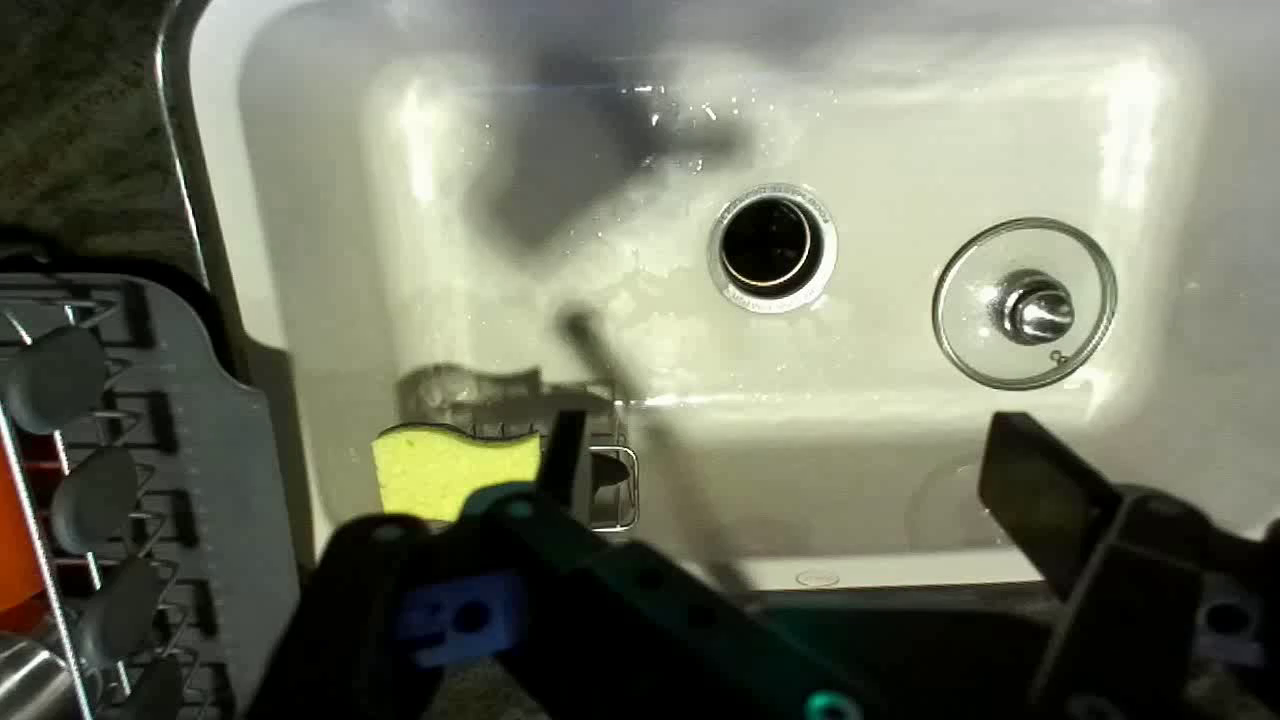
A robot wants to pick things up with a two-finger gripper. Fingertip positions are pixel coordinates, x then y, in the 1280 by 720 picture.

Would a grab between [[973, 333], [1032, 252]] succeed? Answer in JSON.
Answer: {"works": false, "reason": "slips"}

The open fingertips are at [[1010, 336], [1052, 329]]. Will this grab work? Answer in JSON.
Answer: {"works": false, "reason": "too_narrow"}

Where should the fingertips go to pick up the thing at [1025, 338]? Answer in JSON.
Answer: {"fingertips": [[1003, 348], [1059, 266]]}

